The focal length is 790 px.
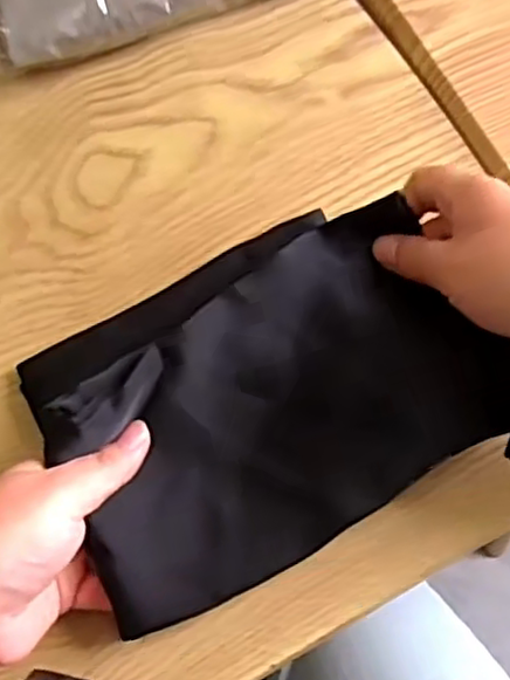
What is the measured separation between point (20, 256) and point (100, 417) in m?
0.162

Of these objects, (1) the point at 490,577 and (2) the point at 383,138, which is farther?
(1) the point at 490,577

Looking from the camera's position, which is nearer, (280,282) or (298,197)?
(280,282)

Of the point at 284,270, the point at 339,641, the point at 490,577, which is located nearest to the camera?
the point at 284,270

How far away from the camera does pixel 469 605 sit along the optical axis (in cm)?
104.1

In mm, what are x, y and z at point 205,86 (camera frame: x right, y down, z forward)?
(-30, -149, 498)

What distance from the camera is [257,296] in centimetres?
37.1

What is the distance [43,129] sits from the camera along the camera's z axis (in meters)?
0.486

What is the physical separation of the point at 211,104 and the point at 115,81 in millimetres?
61

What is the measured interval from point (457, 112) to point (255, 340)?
215mm

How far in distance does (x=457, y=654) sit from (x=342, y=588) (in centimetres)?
24.1

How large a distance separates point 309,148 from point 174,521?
0.241 meters

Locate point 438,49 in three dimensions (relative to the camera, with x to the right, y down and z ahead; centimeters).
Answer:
(11.1, -17.2, 50.3)

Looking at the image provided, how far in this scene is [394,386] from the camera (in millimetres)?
354

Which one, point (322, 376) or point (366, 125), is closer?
point (322, 376)

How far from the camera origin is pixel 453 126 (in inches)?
18.87

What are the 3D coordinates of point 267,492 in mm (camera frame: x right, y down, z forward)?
(6, 70, 353)

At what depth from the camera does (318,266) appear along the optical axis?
381 millimetres

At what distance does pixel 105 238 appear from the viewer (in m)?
0.456

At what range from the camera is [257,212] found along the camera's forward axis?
0.462m

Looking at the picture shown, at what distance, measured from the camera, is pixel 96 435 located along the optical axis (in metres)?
0.324

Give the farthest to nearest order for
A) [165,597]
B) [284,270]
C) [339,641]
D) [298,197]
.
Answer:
[339,641] → [298,197] → [284,270] → [165,597]

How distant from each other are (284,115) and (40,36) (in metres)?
0.147
